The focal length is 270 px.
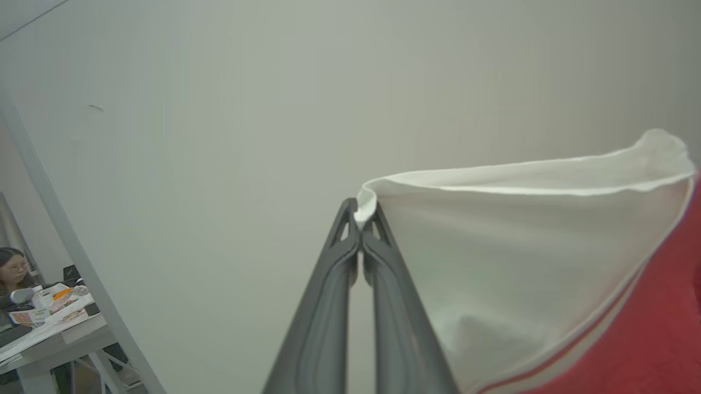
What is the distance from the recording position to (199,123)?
0.951 feet

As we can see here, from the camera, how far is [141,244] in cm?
28.1

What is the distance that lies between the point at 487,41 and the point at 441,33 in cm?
6.8

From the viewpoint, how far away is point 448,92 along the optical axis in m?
0.360

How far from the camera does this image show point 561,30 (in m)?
0.379

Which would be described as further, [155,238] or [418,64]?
[418,64]

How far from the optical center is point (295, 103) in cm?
32.1

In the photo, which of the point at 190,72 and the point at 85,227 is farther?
the point at 190,72

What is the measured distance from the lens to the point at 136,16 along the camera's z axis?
0.284m

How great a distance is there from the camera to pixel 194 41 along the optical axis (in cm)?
29.4

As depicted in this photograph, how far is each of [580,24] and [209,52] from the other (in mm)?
523

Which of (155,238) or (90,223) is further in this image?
(155,238)

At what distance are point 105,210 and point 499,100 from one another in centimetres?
49.0

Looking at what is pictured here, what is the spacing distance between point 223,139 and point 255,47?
0.113 m

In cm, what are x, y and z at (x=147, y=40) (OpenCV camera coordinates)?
(-22.7, -16.6, 28.8)

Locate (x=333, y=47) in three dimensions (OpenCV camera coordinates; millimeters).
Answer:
(-20, -173, 328)

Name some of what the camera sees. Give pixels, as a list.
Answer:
- garment (520, 258)
- person (13, 267)
- cluttered desk (49, 323)

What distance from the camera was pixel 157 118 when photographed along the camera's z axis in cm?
26.2
